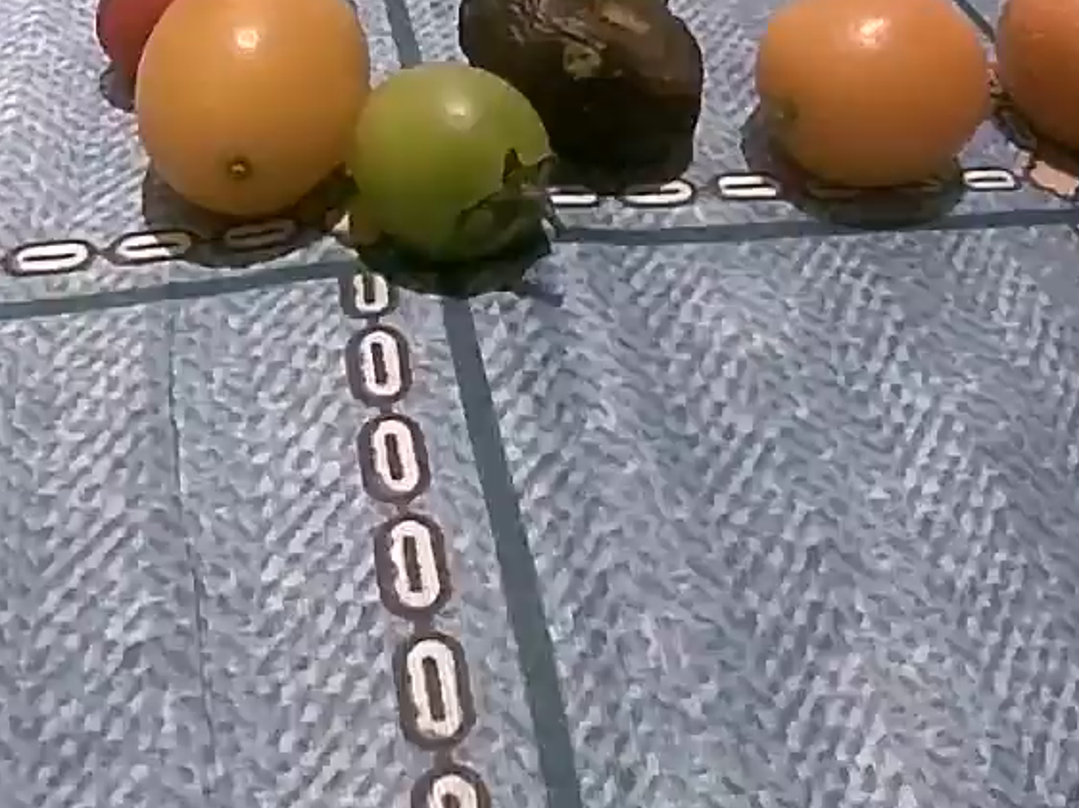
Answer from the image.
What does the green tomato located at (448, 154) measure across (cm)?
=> Looks like 2.7 cm.
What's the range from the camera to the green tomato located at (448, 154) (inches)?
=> Approximately 6.0 in.
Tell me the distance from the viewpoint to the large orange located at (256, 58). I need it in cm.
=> Maybe 15.3 cm.
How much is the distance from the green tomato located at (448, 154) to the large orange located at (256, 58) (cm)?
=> roughly 3.0 cm
